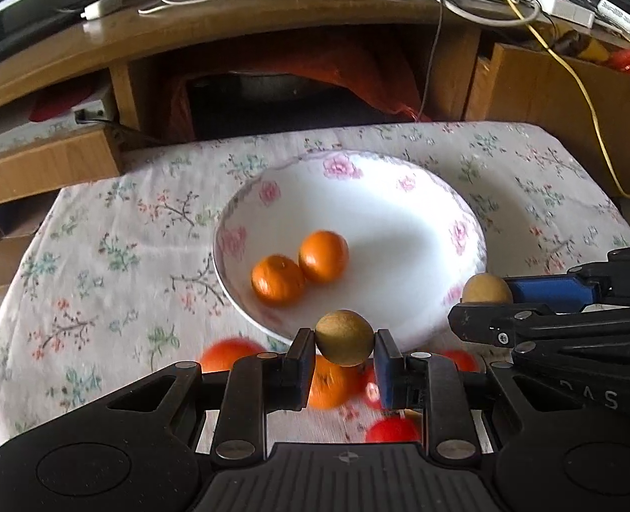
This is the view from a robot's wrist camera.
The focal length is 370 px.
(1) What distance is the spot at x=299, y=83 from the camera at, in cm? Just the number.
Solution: 42.8
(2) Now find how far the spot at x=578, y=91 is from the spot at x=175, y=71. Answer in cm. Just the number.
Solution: 49.8
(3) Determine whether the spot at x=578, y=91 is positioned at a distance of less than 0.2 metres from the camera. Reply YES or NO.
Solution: NO
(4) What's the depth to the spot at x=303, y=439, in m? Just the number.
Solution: 0.189
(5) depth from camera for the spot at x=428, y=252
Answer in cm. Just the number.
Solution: 26.0
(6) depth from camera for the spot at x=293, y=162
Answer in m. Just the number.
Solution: 0.293
